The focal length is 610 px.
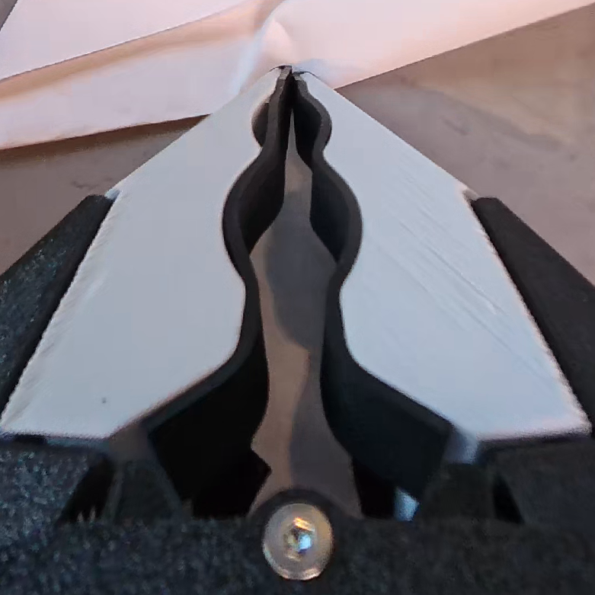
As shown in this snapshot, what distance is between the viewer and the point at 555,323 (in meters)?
0.079

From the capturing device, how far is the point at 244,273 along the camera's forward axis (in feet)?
0.287

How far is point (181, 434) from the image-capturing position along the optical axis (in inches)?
2.86

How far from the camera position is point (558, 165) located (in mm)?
128

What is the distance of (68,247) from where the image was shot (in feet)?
0.288

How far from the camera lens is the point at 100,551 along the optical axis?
0.058 metres

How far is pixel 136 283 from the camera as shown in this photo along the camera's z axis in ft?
0.273
